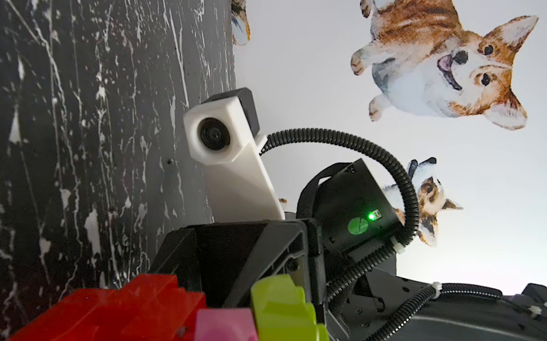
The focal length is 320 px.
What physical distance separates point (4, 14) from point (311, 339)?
143 mm

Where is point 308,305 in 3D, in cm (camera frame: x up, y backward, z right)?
(-4.6, -11.5, 1.2)

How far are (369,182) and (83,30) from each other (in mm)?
195

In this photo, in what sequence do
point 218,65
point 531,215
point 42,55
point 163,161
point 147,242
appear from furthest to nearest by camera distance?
point 531,215 → point 218,65 → point 163,161 → point 147,242 → point 42,55

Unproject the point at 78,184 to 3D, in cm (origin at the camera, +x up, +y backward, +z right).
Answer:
(-0.6, -13.2, -8.7)

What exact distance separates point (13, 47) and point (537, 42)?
902 millimetres

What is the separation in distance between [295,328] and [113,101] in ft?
0.464

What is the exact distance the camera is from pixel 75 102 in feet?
0.440

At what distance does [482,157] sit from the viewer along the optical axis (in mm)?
733

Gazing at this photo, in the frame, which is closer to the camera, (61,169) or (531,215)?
(61,169)

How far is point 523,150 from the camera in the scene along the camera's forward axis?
0.732m

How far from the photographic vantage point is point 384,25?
2.423 ft

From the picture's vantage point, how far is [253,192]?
187 mm

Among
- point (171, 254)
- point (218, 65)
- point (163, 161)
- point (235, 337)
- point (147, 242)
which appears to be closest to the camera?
point (235, 337)

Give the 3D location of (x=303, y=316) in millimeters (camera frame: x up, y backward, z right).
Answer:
(-47, -107, 9)

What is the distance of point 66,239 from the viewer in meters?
0.121

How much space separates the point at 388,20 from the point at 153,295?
76.4cm

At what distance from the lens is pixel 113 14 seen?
174 millimetres

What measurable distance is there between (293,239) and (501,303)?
0.290 meters

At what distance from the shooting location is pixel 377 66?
738mm

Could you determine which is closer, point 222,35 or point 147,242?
point 147,242

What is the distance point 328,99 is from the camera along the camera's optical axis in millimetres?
738

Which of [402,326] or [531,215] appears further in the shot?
[531,215]
